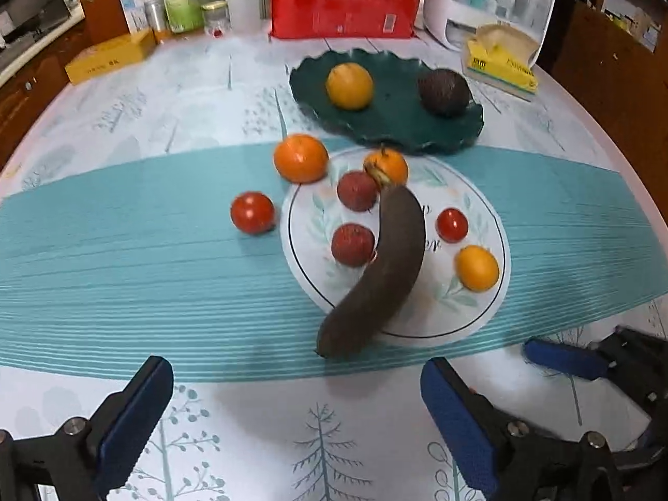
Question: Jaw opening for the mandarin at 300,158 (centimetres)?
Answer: 5 centimetres

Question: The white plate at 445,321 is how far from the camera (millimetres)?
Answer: 205 millimetres

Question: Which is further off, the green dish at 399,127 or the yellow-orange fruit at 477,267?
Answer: The green dish

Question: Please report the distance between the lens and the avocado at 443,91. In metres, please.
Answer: 0.29 metres

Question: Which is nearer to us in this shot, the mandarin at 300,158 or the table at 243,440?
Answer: The table

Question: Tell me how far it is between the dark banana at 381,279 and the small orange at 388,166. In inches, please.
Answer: 4 inches

